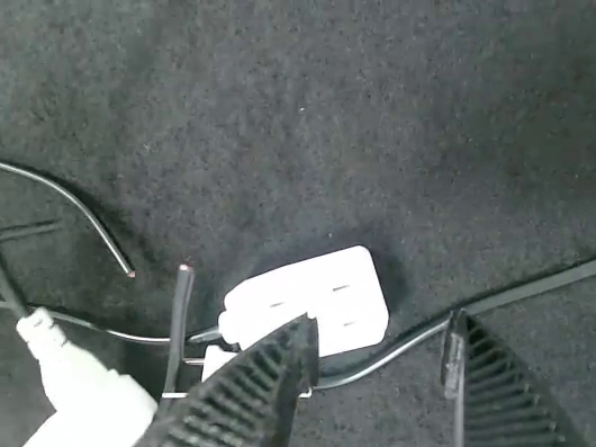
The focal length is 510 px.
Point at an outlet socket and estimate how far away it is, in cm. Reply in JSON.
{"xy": [309, 297], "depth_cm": 15.9}
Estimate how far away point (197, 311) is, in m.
0.190
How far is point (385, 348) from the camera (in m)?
0.178
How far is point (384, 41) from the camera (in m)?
0.158
